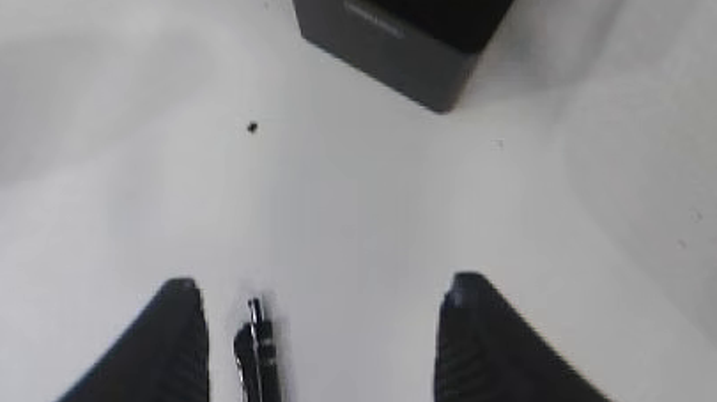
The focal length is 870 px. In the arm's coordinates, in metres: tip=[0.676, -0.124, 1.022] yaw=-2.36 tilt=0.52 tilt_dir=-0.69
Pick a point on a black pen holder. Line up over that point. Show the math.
Black pen holder: at (420, 45)
Where the gripper would land: (339, 231)
Error right in the image ≈ 0.028 m
Error up in the image ≈ 0.062 m
Image right, in the arm's axes = (cos(yaw), sin(yaw)) = (cos(-2.36), sin(-2.36)) = (-0.710, -0.704)
Image up, in the arm's axes = (-sin(yaw), cos(yaw)) = (0.704, -0.710)
Move = error right * image right + error up * image up = 0.028 * (-0.710, -0.704) + 0.062 * (0.704, -0.710) = (0.024, -0.064) m
Target = tip + move = (0.676, -0.124) + (0.024, -0.064) = (0.700, -0.188) m
Distance to move = sqrt(0.024^2 + (-0.064)^2) = 0.068 m
Lined up to begin with (within 0.02 m)? 0.068 >= 0.02, so no
